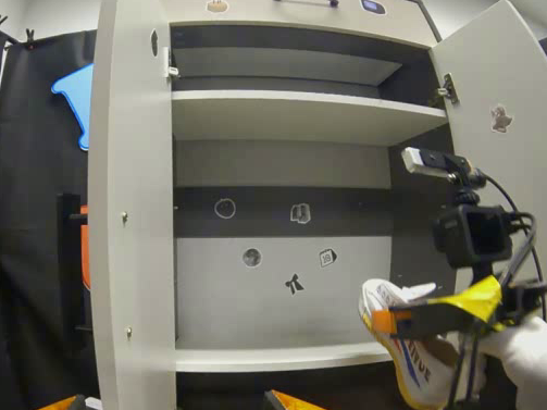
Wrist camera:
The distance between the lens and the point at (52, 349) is 28.8 inches.
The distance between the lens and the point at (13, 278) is 28.2 inches.
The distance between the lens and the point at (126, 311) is 8.3 inches.
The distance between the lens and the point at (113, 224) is 7.8 inches.
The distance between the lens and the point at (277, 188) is 28.1 inches.
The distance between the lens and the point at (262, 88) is 27.8 inches.
